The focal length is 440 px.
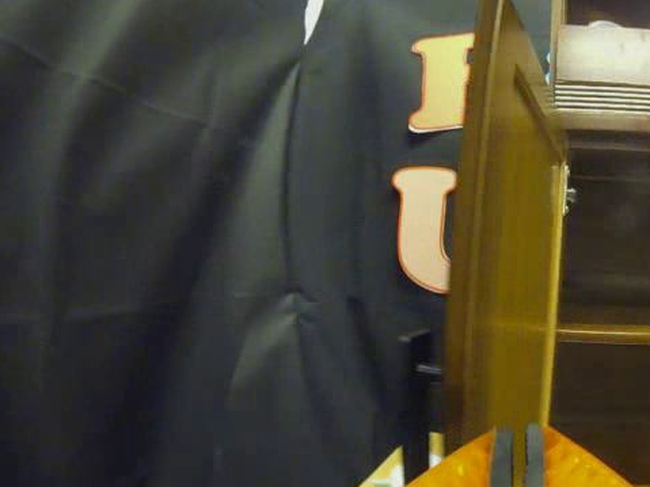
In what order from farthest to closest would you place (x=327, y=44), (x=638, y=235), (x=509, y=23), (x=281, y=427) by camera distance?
(x=327, y=44), (x=281, y=427), (x=638, y=235), (x=509, y=23)

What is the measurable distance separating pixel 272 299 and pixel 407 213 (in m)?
0.398

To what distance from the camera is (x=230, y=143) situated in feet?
3.085

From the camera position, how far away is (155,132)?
746mm

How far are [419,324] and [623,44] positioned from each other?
0.812 m

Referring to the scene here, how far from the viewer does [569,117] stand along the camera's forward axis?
373 millimetres

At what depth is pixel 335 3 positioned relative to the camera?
1.169 meters

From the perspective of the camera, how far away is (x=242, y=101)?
96.3 cm

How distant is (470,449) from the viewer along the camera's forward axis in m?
0.114

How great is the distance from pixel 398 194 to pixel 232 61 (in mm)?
541

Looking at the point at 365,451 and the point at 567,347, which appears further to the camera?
the point at 365,451

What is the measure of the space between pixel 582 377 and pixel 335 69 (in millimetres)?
1066

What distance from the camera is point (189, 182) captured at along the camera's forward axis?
2.761ft

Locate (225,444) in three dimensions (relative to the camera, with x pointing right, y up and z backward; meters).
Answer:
(-0.278, -0.499, -0.897)

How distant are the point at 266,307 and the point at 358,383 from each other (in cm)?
32.1

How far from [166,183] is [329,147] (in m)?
0.487

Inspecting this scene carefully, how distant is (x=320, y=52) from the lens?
3.793 feet

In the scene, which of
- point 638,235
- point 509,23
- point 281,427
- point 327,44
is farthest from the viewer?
point 327,44

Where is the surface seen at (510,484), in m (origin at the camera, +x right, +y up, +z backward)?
(0.040, -0.071, -0.088)

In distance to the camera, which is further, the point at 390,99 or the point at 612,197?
the point at 390,99

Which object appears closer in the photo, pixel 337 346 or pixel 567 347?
pixel 567 347

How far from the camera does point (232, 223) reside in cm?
96.9

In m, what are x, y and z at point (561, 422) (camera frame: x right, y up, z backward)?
(0.412, -0.402, -0.673)
